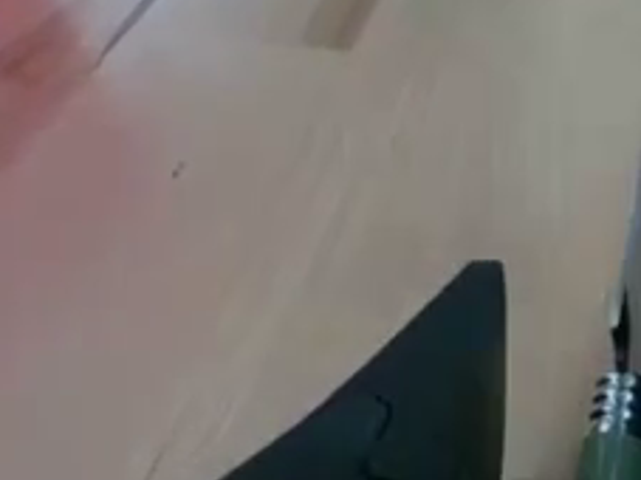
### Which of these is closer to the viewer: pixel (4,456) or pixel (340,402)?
Closer: pixel (340,402)

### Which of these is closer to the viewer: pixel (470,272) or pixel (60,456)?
Closer: pixel (470,272)

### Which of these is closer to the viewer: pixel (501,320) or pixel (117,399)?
Closer: pixel (501,320)

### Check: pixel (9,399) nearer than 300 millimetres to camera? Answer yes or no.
Yes

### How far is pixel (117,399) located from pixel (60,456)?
Estimated: 10 millimetres.

